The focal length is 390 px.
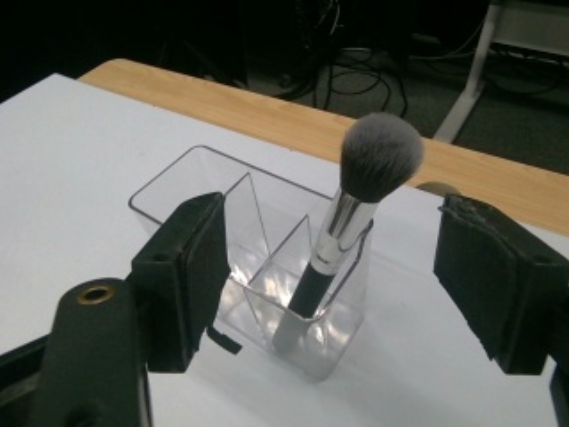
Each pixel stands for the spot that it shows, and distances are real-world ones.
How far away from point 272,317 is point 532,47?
5.058ft

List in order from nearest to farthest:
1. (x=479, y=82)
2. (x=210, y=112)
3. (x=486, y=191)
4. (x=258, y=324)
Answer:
1. (x=258, y=324)
2. (x=486, y=191)
3. (x=210, y=112)
4. (x=479, y=82)

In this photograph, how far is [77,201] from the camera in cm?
38.1

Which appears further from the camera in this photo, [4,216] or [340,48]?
[340,48]

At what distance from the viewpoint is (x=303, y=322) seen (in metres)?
0.181

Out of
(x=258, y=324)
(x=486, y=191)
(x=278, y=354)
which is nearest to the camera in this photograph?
(x=258, y=324)

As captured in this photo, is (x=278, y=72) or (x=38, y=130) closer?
(x=38, y=130)

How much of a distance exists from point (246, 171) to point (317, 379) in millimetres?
136

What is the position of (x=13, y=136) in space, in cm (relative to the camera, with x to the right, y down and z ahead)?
(-32.1, -9.2, 47.0)

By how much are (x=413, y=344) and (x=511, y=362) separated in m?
0.187

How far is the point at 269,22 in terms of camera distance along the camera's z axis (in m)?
1.469

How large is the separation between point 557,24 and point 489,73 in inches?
18.48

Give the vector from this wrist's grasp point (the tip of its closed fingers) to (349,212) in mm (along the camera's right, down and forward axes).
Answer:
(17, -7, 68)

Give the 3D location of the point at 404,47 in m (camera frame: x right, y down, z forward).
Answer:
(0.510, -0.707, 1.615)

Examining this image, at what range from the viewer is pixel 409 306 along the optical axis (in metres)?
0.266

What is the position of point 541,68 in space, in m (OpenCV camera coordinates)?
(1.147, -0.648, 1.663)

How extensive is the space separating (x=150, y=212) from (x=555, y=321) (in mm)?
208

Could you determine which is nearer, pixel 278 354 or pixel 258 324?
pixel 258 324

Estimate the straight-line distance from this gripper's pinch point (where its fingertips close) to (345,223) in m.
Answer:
0.074

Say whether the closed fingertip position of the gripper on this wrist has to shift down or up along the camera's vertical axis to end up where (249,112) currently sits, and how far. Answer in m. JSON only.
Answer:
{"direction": "up", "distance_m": 0.132}

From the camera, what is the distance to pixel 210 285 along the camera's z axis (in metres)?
0.089

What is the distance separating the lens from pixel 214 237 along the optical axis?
0.298ft

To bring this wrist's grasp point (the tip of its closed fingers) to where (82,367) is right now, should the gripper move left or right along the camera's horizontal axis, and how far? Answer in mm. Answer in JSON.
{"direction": "left", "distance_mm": 42}

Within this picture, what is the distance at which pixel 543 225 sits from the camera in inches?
12.83

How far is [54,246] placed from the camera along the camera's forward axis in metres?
0.346

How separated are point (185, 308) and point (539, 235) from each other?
0.305m

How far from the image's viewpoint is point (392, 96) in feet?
5.405
